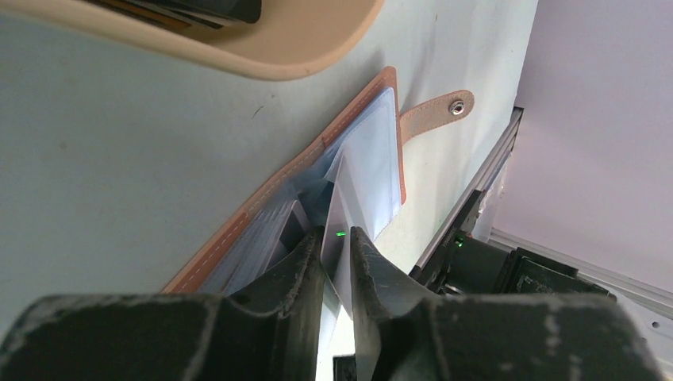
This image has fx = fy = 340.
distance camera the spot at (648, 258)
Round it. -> Depth: 58 centimetres.
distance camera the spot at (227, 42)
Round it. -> Depth: 7 centimetres.
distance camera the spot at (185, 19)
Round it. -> Depth: 7 centimetres.
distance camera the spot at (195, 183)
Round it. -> Depth: 10 centimetres.
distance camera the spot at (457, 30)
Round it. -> Depth: 23 centimetres.
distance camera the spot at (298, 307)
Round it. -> Depth: 7 centimetres.
